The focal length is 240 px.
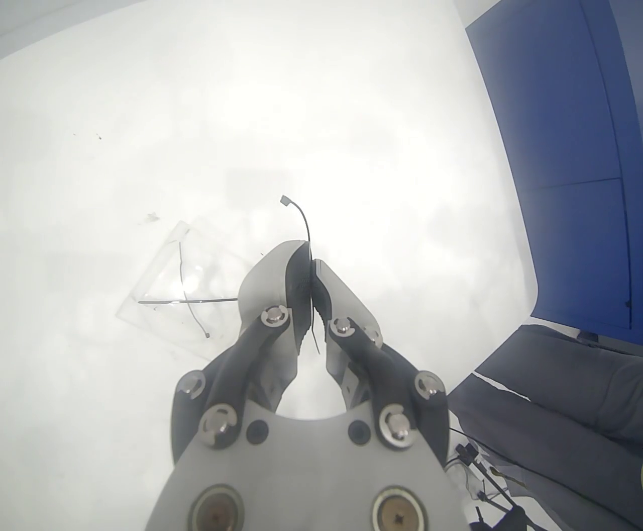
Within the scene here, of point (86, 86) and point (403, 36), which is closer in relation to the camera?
point (86, 86)

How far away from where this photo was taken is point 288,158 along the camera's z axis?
26.0 cm

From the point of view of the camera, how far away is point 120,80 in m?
0.202

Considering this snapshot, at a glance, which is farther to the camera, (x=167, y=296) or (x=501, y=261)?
(x=501, y=261)

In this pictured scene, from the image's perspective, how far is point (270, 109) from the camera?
0.814ft

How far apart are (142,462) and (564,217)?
70.9cm

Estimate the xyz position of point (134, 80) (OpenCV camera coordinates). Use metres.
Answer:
(-0.164, -0.170, 0.205)

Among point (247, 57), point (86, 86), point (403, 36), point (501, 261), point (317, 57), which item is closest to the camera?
point (86, 86)

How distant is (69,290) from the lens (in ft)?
0.676

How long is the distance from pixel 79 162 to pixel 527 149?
622mm

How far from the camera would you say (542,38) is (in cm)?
29.7

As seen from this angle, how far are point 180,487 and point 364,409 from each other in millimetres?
46

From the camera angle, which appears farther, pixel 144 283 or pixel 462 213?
pixel 462 213

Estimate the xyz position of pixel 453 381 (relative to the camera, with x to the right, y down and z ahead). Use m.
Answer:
(0.225, 0.185, 0.371)

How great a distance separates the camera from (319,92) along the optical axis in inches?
10.33

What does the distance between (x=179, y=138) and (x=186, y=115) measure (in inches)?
0.88

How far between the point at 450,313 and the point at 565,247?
0.286 m

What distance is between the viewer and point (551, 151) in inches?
14.33

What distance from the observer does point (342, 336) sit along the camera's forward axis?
87 millimetres

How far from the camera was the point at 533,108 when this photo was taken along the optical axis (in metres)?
0.355

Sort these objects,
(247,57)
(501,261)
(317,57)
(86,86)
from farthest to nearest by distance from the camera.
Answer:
(501,261), (317,57), (247,57), (86,86)

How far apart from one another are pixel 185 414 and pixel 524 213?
1.977 feet

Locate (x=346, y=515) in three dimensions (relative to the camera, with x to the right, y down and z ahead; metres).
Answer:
(0.007, 0.050, 0.044)
